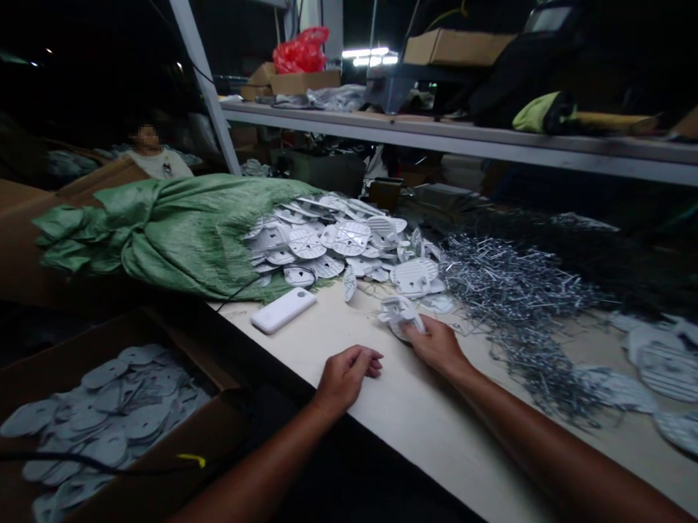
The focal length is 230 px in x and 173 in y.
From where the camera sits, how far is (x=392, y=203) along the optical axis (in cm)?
102.8

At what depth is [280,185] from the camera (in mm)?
624

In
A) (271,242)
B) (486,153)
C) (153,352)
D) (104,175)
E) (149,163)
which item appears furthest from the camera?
(149,163)

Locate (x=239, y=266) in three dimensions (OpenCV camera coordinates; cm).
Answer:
(-26.5, 1.8, 54.7)

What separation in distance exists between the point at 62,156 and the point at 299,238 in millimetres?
2912

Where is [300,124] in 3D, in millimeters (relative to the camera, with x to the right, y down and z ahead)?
(-119, -439, 554)

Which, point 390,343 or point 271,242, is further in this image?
point 271,242

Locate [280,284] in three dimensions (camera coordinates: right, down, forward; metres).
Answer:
(-0.181, 0.081, 0.601)

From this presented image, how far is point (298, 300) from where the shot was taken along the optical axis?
20.89 inches

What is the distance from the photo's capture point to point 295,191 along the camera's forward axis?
633mm

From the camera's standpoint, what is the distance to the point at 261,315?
0.488 metres

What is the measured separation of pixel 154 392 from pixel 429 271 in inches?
42.63

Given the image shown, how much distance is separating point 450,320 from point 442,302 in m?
0.060

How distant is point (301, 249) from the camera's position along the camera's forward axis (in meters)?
0.596

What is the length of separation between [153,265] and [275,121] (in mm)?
559

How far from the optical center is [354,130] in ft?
1.582

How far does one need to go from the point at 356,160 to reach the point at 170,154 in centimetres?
145.0

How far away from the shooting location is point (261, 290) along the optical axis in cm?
55.0

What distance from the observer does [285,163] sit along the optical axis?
80.6cm

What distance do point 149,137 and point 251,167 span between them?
109.3 centimetres

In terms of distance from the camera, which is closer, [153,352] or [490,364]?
[490,364]

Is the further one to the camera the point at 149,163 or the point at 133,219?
the point at 149,163

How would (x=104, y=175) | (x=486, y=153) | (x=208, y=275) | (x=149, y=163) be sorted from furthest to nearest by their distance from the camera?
1. (x=149, y=163)
2. (x=104, y=175)
3. (x=208, y=275)
4. (x=486, y=153)
